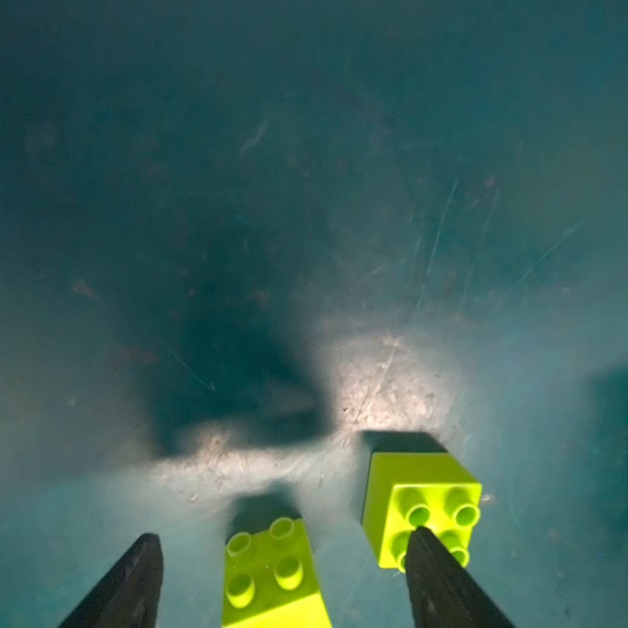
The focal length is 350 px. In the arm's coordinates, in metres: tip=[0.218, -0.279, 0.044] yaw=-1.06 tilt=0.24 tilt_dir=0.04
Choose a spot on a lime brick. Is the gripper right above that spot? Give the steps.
Lime brick: pixel (271, 576)
Where the gripper would land: (267, 457)
Error right in the picture ≈ 0.000 m
Error up in the picture ≈ -0.029 m
Picture right, in the arm's axes = (cos(yaw), sin(yaw)) = (cos(-1.06), sin(-1.06)) = (0.489, -0.872)
Picture up, in the arm's axes = (-sin(yaw), cos(yaw)) = (0.872, 0.489)
Move = error right × picture right + error up × picture up = 0.000 × (0.489, -0.872) + (-0.029) × (0.872, 0.489) = (-0.025, -0.014) m
New position = tip + move = (0.218, -0.279) + (-0.025, -0.014) = (0.193, -0.293) m
Distance to move = √((-0.025)² + (-0.014)²) = 0.029 m
Lined up (within 0.02 m)? 0.029 ≥ 0.02, so no
